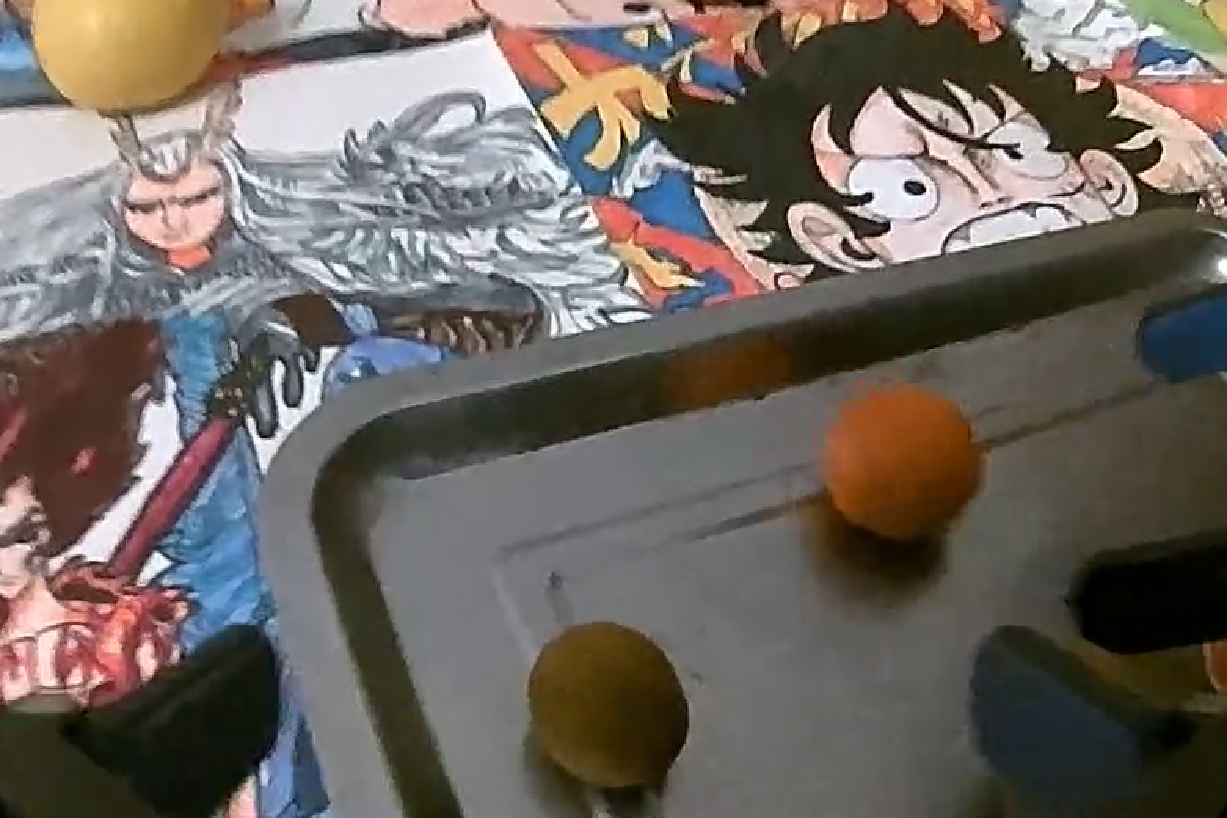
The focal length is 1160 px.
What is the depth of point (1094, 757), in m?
0.104
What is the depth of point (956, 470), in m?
0.240
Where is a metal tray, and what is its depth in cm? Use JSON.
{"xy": [446, 518], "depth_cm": 24.0}
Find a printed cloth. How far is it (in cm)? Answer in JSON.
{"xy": [2, 349], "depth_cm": 24.4}
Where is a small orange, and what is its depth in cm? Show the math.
Position in the image: (899, 448)
Opposite edges: (902, 385), (902, 540)
Span in the image = 540 - 385 = 155 px
Actual span ≈ 3.3 cm
Distance from the camera = focal length × actual span / span in the image = 1160 × 3.3 / 155 = 24.7 cm
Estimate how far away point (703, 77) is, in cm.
37.3
